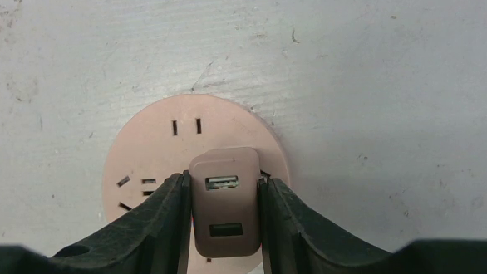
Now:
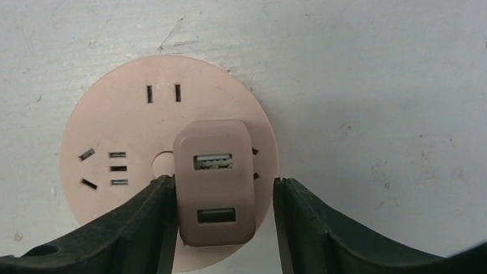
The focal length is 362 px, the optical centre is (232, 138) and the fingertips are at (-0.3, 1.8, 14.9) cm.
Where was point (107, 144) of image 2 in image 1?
[140, 171]
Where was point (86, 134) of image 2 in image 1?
[123, 164]
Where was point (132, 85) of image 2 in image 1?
[160, 121]
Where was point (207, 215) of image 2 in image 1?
[218, 229]
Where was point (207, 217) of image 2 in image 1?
[218, 232]
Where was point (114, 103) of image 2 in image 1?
[145, 136]
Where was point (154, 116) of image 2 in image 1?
[179, 147]
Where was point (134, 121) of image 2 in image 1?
[162, 151]
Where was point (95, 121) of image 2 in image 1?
[130, 152]
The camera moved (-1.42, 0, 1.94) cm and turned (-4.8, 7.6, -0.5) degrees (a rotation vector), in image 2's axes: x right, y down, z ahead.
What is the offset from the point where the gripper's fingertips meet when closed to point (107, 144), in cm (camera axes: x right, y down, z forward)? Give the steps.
Match in image 1: (140, 171)
Lens distortion: too large to triangulate
Estimated depth ≈ 16.3 cm
Right of the camera = (x - centre x) · depth / focal length = (107 - 232) · 16.3 / 362 = -5.6 cm
Down from the camera = (y - centre y) · depth / focal length = (144 - 138) · 16.3 / 362 = 0.3 cm
Offset = (right, down, depth) - fingertips = (-5.6, 0.3, 16.3) - (-0.3, 1.8, 14.9) = (-5.3, -1.5, 1.4) cm
Would closing now pinch that exact spot? no
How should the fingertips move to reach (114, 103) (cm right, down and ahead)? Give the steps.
Match in image 1: (145, 136)
Lens distortion: too large to triangulate
Estimated depth ≈ 16.1 cm
Right of the camera = (x - centre x) · depth / focal length = (114 - 232) · 16.1 / 362 = -5.2 cm
Down from the camera = (y - centre y) · depth / focal length = (103 - 138) · 16.1 / 362 = -1.6 cm
Offset = (right, down, depth) - fingertips = (-5.2, -1.6, 16.1) - (-0.3, 1.8, 14.9) = (-4.9, -3.4, 1.2) cm
Would closing now pinch that exact spot? no
